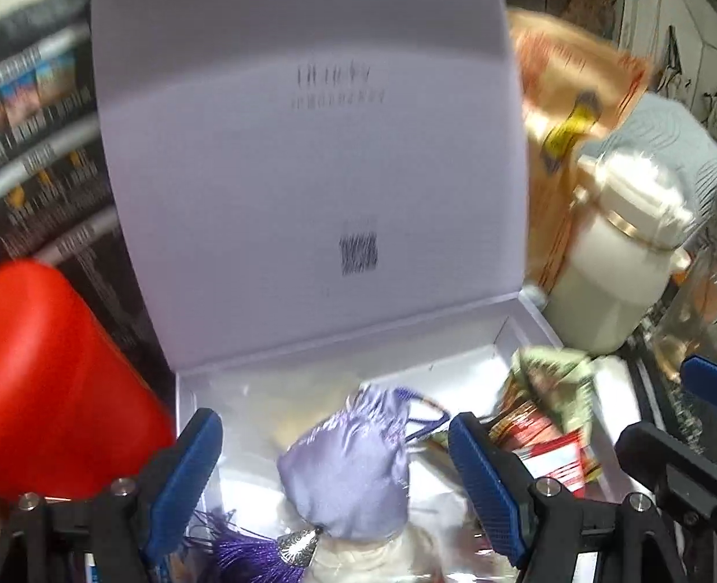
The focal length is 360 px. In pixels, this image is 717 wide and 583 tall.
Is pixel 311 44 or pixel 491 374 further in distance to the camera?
pixel 491 374

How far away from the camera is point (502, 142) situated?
0.156 m

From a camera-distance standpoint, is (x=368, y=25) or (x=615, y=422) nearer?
(x=368, y=25)

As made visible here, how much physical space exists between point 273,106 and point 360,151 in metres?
0.040

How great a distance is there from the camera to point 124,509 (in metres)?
0.055

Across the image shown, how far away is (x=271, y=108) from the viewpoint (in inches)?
4.87

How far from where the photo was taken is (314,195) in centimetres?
14.1

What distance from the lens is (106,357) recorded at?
133 mm

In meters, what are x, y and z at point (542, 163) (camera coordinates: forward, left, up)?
(0.169, -0.102, 0.072)

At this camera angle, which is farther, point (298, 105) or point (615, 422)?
point (615, 422)

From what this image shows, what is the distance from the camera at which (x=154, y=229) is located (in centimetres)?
12.6

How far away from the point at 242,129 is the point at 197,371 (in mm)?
111

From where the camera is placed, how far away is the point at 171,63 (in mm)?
105

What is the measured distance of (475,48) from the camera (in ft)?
0.444

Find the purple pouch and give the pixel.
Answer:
[348,477]

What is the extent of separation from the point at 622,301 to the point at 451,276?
0.112 metres

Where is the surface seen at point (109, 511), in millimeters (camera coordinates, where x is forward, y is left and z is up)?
(53, 54, -48)
